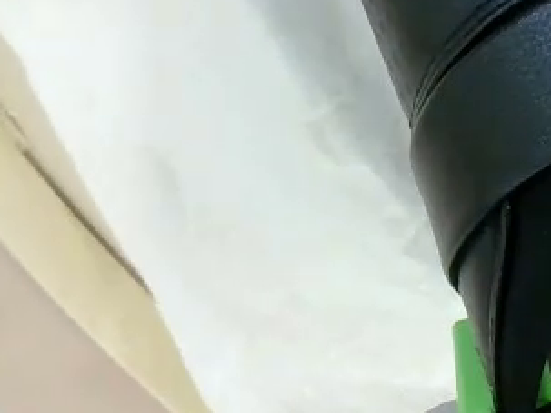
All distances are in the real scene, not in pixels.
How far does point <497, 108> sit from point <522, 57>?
The distance is about 9 mm.
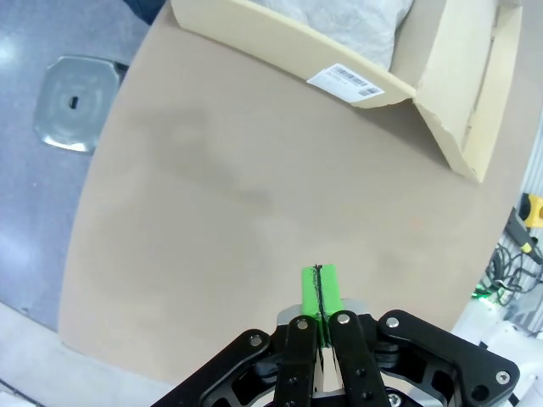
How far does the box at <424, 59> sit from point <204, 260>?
The distance is about 298 mm.
